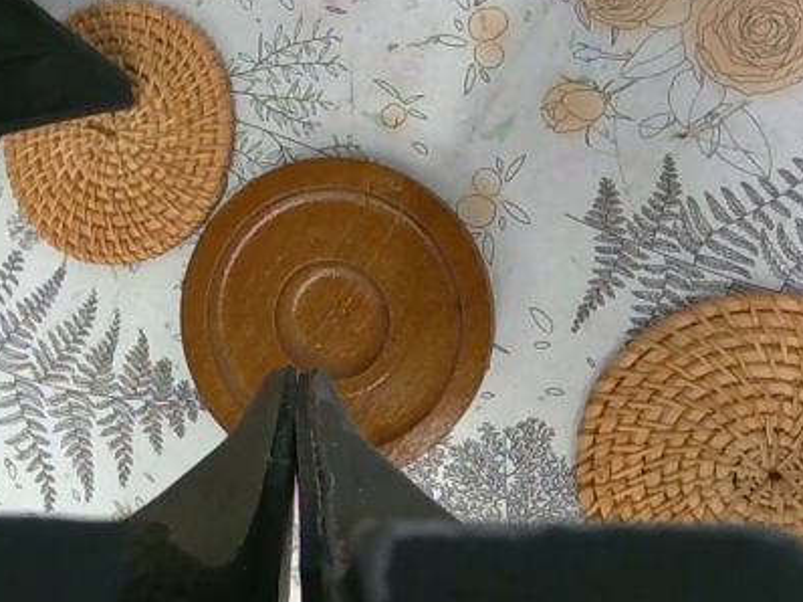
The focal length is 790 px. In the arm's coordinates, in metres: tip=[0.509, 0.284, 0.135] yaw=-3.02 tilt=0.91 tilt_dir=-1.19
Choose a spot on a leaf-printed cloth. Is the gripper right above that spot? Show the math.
Leaf-printed cloth: at (632, 21)
Where the gripper would land: (414, 343)
Gap right in the image: about 0.067 m
Gap up in the image: about 0.101 m
Image right, in the arm's axes = (cos(yaw), sin(yaw)) = (cos(-3.02), sin(-3.02)) = (-0.993, -0.121)
Image up, in the arm's axes = (-sin(yaw), cos(yaw)) = (0.121, -0.993)
Move = gap right * image right + gap up * image up = 0.067 * (-0.993, -0.121) + 0.101 * (0.121, -0.993) = (-0.054, -0.108) m
Target = tip + move = (0.509, 0.284) + (-0.054, -0.108) = (0.455, 0.176) m
Length of the move = sqrt((-0.054)^2 + (-0.108)^2) = 0.121 m
Lined up (within 0.02 m)? 0.121 >= 0.02, so no
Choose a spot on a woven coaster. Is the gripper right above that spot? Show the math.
Woven coaster: at (113, 188)
Where the gripper would land: (414, 343)
Gap right in the image: about -0.114 m
Gap up in the image: about 0.055 m
Image right, in the arm's axes = (cos(yaw), sin(yaw)) = (cos(-3.02), sin(-3.02)) = (-0.993, -0.121)
Image up, in the arm's axes = (-sin(yaw), cos(yaw)) = (0.121, -0.993)
Move = gap right * image right + gap up * image up = -0.114 * (-0.993, -0.121) + 0.055 * (0.121, -0.993) = (0.120, -0.041) m
Target = tip + move = (0.509, 0.284) + (0.120, -0.041) = (0.629, 0.243) m
Length of the move = sqrt(0.120^2 + (-0.041)^2) = 0.127 m
Lined up (within 0.02 m)? 0.127 >= 0.02, so no
